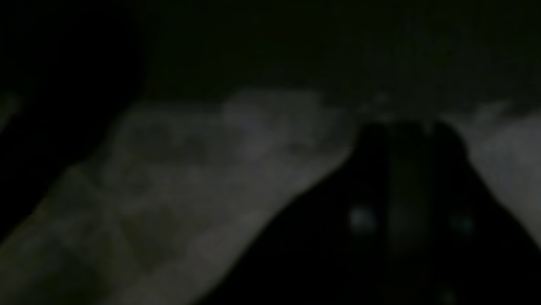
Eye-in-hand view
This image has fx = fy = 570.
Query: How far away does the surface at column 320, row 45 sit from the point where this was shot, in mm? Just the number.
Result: 698
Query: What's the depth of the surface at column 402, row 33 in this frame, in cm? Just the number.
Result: 65.5
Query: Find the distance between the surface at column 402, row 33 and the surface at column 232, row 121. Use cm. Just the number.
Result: 26.9
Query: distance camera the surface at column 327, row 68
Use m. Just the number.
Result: 0.715
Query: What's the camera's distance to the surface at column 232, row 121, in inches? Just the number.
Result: 31.8
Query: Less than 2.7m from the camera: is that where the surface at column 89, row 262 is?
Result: yep
